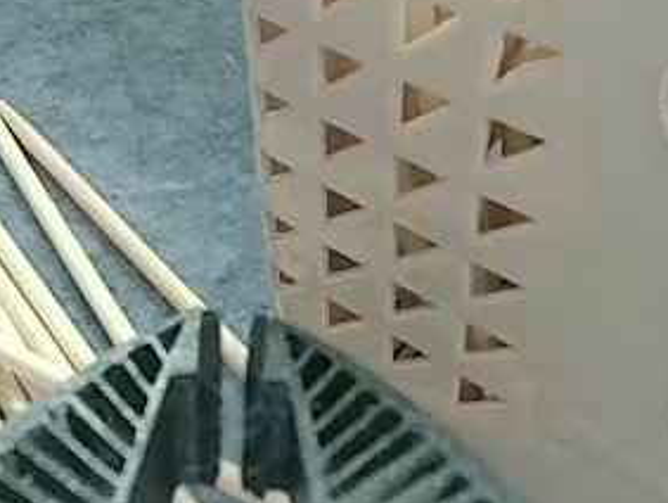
Give me the depth of the surface at (446, 195).
A) 17.1 cm
B) 10.3 cm
C) 28.5 cm
D) 6.2 cm
Answer: A) 17.1 cm
Work out how far the surface at (299, 217) is from the camera's viewpoint.
A) 4.7 cm
B) 12.5 cm
C) 7.7 cm
D) 20.3 cm
Answer: D) 20.3 cm
What distance is there between the surface at (614, 361) and the surface at (299, 217)?
A) 27.4 cm
B) 56.8 cm
C) 6.4 cm
D) 13.2 cm
Answer: C) 6.4 cm
From where this photo was taken, how far away is the surface at (614, 361)?
A) 17.1 cm
B) 8.1 cm
Answer: A) 17.1 cm
which is nearer, the surface at (640, 8) or the surface at (512, 145)
A) the surface at (512, 145)
B) the surface at (640, 8)
Answer: B) the surface at (640, 8)
How far are the surface at (446, 195) and the surface at (176, 110) from each other?
A) 16.0 cm
B) 10.1 cm
Answer: A) 16.0 cm
Could you tell me how far apart the surface at (43, 330) and the surface at (640, 8) really are?
A) 16.8 cm
B) 32.0 cm
Answer: A) 16.8 cm
Depth to the surface at (43, 330), please.
A) 25.0 cm
B) 40.4 cm
Answer: A) 25.0 cm
